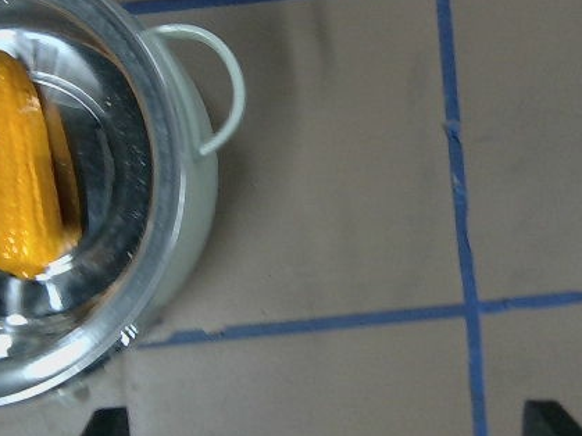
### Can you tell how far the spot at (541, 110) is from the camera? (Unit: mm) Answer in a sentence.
From the viewpoint of this photo, the spot at (541, 110) is 448 millimetres away.

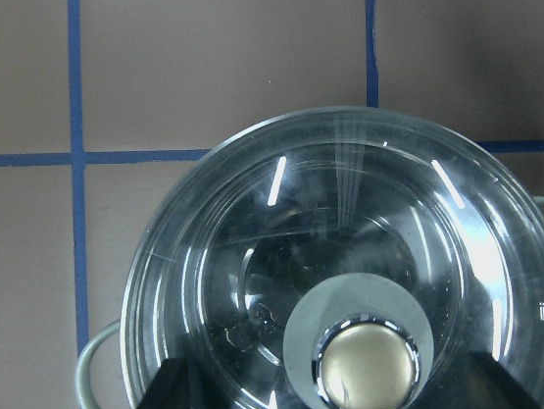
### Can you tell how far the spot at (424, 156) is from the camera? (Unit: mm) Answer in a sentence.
From the viewpoint of this photo, the spot at (424, 156) is 247 millimetres away.

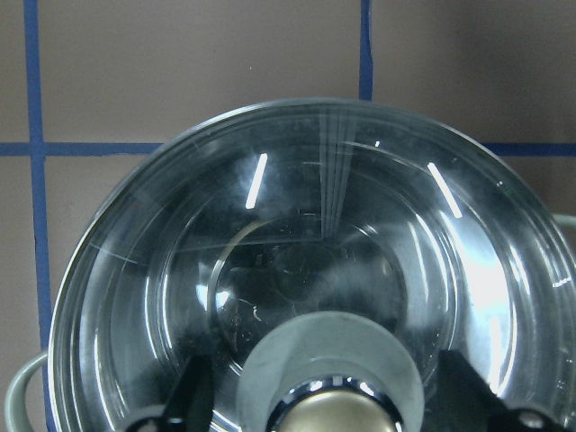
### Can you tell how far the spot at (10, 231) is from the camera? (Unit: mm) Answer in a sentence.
From the viewpoint of this photo, the spot at (10, 231) is 316 millimetres away.

